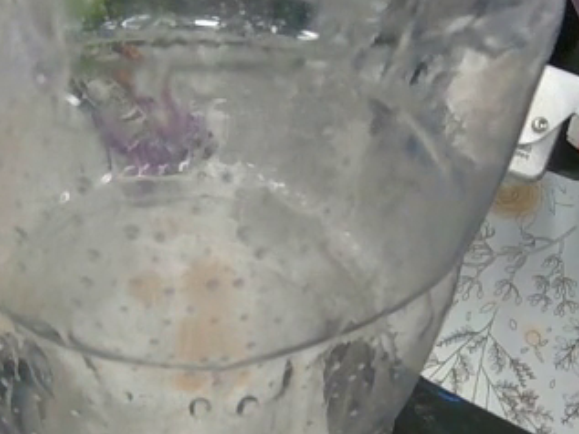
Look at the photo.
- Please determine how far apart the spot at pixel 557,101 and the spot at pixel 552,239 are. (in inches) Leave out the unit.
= 7.8
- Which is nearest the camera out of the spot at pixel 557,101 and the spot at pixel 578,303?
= spot at pixel 557,101
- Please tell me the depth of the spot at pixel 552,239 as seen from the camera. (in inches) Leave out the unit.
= 18.6
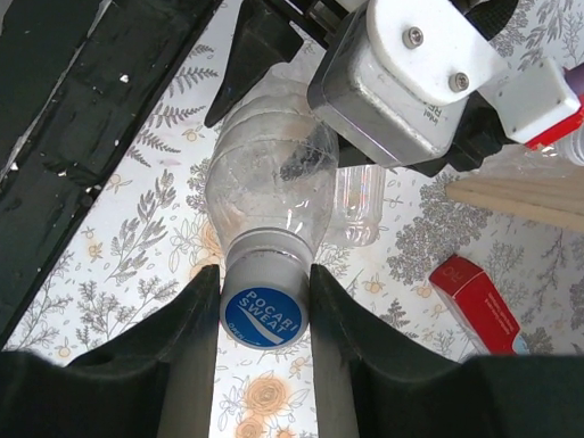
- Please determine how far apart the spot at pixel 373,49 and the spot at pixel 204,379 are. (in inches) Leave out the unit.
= 3.7
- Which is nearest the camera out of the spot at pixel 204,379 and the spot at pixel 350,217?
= spot at pixel 204,379
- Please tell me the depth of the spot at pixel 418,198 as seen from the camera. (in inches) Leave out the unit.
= 17.7
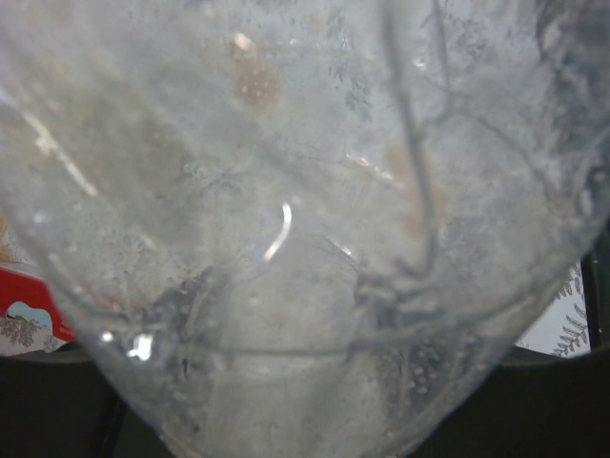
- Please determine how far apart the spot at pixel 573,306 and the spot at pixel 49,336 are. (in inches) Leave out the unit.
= 17.8
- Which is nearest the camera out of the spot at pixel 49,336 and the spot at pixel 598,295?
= spot at pixel 598,295
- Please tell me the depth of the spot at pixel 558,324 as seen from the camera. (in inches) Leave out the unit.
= 10.4
